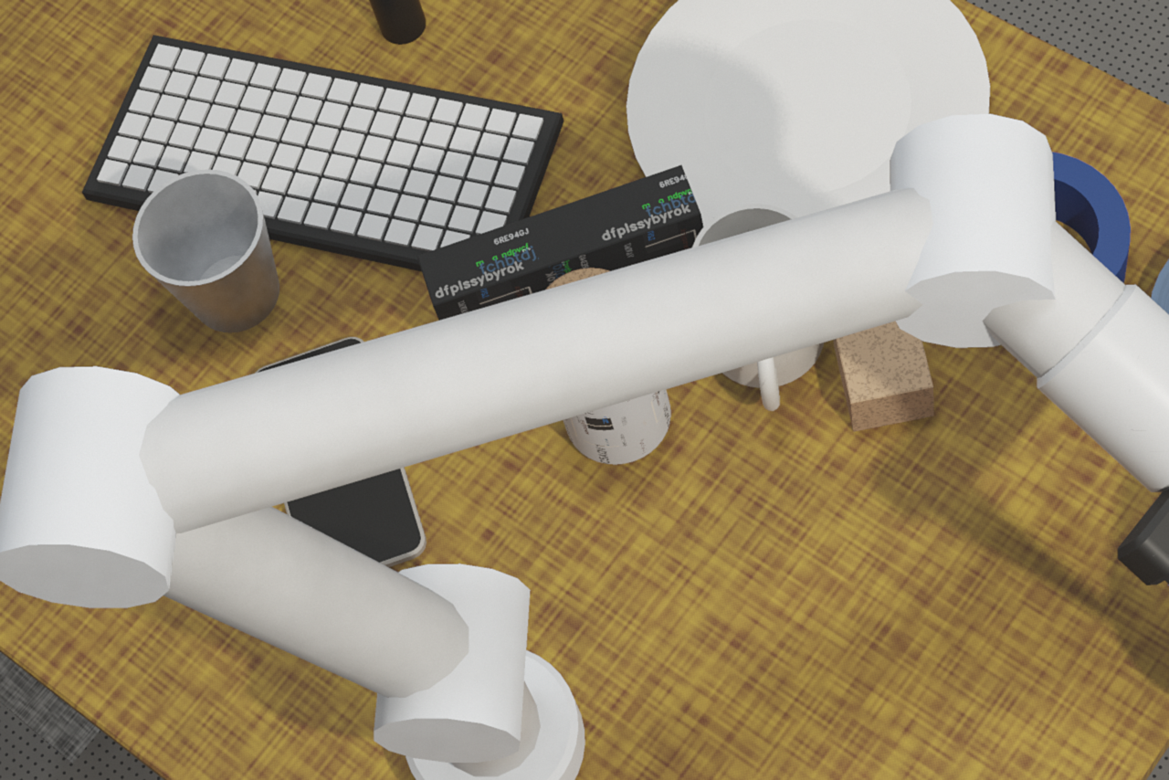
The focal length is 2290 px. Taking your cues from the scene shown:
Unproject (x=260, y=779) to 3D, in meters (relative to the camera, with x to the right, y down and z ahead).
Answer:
(-0.191, 0.230, 1.352)

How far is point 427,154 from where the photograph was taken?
1509 millimetres

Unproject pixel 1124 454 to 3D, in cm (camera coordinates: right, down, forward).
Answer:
(25.3, 3.0, 107.3)

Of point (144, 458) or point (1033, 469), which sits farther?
point (1033, 469)

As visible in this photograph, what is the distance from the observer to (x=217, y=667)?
138.8 cm

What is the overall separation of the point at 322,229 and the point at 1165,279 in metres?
0.535

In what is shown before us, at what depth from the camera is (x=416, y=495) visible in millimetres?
1419

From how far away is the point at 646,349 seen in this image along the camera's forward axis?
3.403ft

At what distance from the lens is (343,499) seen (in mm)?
1416

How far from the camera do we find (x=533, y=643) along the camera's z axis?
1.365 m

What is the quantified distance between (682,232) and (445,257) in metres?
0.145

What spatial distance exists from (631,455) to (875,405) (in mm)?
150

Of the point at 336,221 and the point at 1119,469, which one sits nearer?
the point at 1119,469

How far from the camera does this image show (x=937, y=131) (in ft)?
3.543

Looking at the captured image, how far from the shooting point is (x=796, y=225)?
106.5cm

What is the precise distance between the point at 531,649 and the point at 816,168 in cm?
36.6

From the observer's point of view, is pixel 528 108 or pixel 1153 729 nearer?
pixel 1153 729
